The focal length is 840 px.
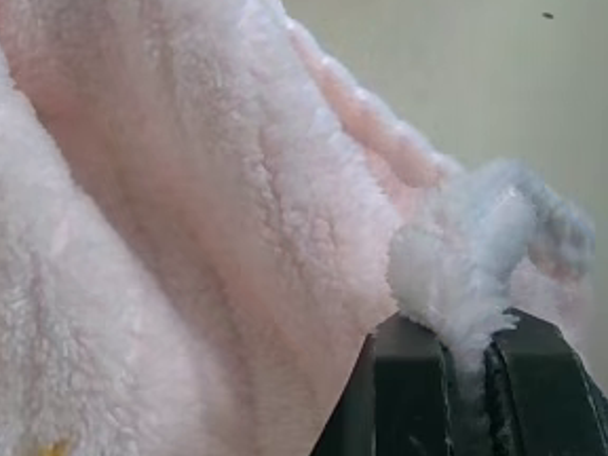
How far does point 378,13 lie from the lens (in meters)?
0.214

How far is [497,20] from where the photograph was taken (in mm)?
220

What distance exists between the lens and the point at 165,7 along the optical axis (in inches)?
5.02

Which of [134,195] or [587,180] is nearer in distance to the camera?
[134,195]

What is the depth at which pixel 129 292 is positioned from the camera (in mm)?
117

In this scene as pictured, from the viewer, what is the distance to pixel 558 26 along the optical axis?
0.726ft

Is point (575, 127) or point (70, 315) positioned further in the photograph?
point (575, 127)

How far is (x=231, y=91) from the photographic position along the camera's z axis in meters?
0.120

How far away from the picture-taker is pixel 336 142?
0.116 meters

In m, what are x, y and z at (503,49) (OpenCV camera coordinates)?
(0.052, -0.046, 0.212)

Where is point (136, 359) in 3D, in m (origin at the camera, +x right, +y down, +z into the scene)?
(-0.022, 0.018, 0.112)

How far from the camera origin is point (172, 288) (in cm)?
12.4

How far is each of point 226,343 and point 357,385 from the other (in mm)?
48

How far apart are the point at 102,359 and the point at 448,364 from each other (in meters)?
0.053

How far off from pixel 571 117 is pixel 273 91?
0.348 feet

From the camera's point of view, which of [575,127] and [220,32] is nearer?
[220,32]

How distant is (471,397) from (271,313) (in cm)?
4.5

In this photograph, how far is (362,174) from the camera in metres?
0.114

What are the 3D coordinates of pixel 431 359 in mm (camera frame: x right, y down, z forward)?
(12, 12, 74)

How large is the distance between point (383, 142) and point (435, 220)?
0.063m

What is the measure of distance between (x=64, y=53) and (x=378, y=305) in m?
0.071
